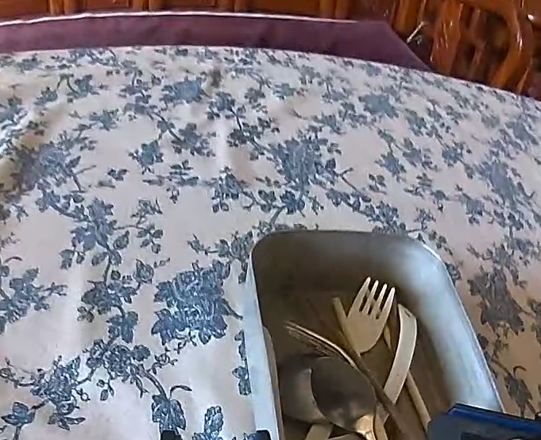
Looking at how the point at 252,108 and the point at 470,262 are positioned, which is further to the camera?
the point at 252,108

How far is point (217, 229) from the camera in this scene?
0.365 metres

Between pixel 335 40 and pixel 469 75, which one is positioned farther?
pixel 335 40

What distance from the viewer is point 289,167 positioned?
1.459 feet

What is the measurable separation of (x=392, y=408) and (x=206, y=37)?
947mm

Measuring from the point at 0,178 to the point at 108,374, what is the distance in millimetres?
224

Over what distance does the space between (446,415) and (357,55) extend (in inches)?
38.67

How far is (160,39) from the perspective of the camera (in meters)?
0.996

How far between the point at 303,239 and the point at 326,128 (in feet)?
0.825

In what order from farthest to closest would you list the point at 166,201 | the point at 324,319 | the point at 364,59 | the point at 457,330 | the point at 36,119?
1. the point at 364,59
2. the point at 36,119
3. the point at 166,201
4. the point at 324,319
5. the point at 457,330

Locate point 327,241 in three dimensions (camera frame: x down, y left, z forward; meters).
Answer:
(0.013, -0.035, 0.300)

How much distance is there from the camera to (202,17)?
1133 mm

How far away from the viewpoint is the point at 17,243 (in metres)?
0.328

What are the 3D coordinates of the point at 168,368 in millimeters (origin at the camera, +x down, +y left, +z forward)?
(85, 58, 266)

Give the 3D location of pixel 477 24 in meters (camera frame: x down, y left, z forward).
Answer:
(-0.437, -0.444, 0.927)

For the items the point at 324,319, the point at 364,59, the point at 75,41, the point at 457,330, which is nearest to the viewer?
the point at 457,330

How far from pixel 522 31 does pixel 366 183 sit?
23.90 inches

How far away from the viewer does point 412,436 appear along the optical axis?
0.833ft

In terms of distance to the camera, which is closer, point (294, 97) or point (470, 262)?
point (470, 262)

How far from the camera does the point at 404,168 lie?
1.579ft

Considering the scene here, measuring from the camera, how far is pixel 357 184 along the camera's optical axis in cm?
44.2

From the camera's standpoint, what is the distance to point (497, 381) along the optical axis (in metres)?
0.298

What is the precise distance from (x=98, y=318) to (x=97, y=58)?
1.428 feet
